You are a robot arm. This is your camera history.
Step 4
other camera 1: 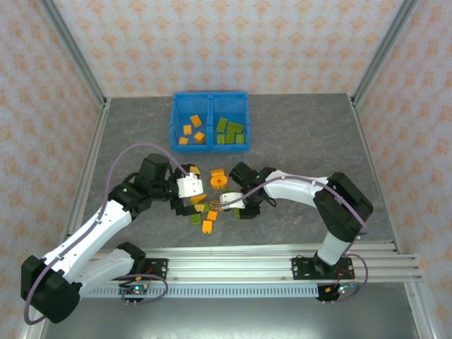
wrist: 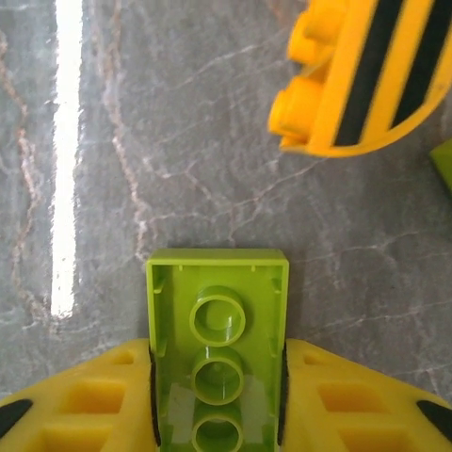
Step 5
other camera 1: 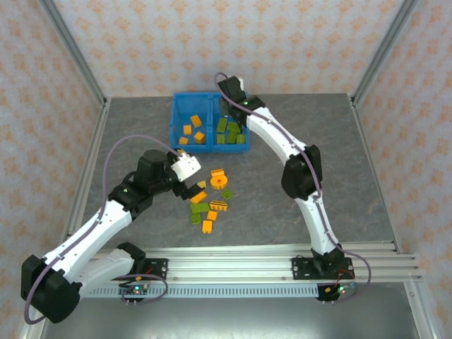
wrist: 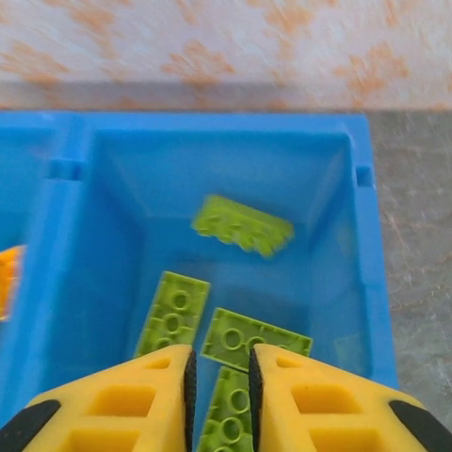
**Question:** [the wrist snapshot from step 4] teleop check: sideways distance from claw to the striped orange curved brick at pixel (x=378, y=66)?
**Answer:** Right 0.9 inches

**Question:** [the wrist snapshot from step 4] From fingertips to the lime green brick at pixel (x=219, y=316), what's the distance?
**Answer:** ~0.6 inches

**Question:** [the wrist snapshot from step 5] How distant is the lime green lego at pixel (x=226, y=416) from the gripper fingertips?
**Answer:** ~5.7 inches

